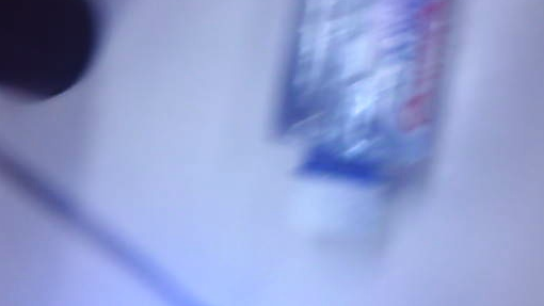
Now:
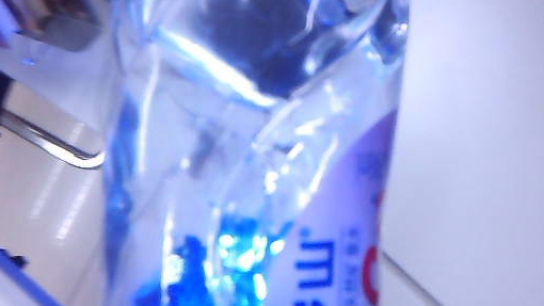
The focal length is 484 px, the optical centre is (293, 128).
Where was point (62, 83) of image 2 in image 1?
out of view
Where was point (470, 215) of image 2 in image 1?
[434, 260]
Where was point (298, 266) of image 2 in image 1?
moved
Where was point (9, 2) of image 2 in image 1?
out of view
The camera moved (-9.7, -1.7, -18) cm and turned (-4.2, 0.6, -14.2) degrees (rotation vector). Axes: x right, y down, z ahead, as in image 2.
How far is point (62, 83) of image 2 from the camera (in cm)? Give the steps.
In image 1: out of view, so can't triangulate
Depth ≈ 48.6 cm
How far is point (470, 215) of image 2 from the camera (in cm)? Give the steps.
In image 1: (434, 260)
Lens distortion: small
Without the rotation = (434, 260) rotated by (4.2, -0.6, 14.2) degrees = (394, 252)
Shift in x = 394 − 470 = -76 px
Pixels from centre = 394 − 293 = 101 px
Depth = (focal length × move right − pixels from centre × move ahead) ÷ shift = (484 × (-9.7) − 101 × (-18)) ÷ (-76) = (-4694.8 − (-1818)) ÷ (-76) = -2876.8 ÷ (-76) = 37.9 cm
